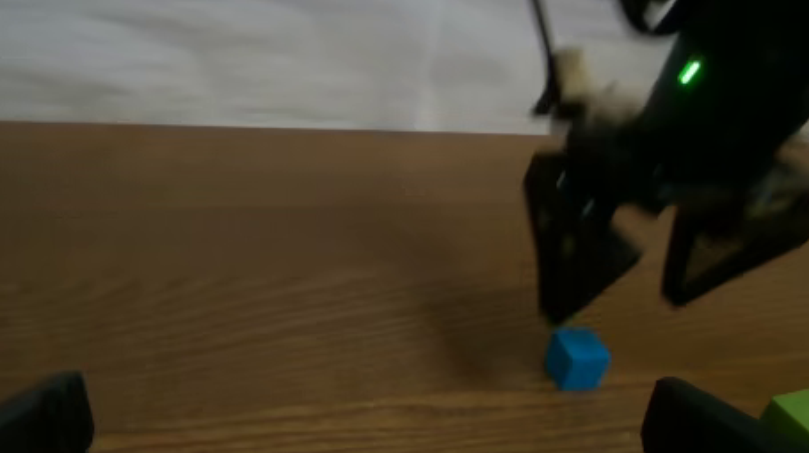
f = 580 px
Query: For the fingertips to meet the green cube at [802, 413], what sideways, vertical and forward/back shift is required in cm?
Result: 21.7 right; 15.4 down; 15.6 forward
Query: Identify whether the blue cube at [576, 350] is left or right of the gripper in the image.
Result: right
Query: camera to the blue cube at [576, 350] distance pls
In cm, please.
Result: 34.8
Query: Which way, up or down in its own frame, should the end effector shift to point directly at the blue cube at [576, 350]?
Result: down
